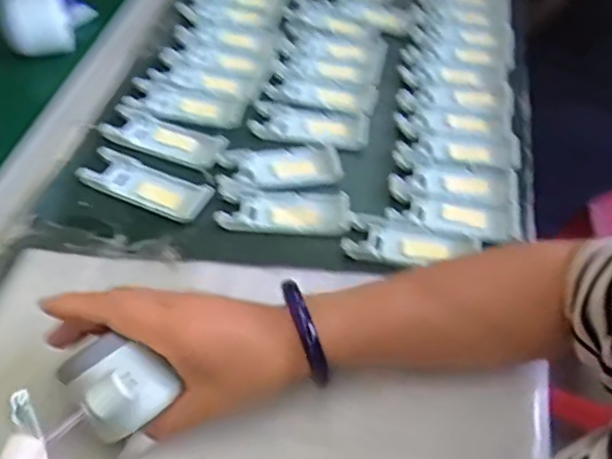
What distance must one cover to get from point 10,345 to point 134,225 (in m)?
0.135

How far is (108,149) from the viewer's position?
54.6 cm

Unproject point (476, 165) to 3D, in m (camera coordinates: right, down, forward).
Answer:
(0.152, -0.057, 0.558)

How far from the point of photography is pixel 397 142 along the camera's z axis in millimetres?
565

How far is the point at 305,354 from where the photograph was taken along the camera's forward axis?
365 millimetres

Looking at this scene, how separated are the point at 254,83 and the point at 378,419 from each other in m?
0.365

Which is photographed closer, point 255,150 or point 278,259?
point 278,259

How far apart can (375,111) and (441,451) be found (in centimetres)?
33.7

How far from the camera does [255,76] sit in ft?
2.070

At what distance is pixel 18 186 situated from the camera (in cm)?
52.1

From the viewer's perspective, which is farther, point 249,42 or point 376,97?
point 249,42

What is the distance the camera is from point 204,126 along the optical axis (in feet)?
1.926

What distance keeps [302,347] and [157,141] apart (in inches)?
11.24

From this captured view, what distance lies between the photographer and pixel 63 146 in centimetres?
56.3

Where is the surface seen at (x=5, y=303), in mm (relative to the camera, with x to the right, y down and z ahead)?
(-208, 51, 434)

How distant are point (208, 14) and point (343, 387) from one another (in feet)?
1.574

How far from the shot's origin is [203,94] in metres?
0.614

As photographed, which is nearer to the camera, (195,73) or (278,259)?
(278,259)

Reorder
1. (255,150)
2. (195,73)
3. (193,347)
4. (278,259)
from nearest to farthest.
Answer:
(193,347)
(278,259)
(255,150)
(195,73)

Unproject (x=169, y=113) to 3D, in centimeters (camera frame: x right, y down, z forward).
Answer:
(-12.9, -10.9, 59.2)

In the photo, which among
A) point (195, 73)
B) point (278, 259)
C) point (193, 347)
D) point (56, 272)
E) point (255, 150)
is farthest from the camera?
point (195, 73)

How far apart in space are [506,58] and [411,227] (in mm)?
263

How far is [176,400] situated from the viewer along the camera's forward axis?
0.363 meters
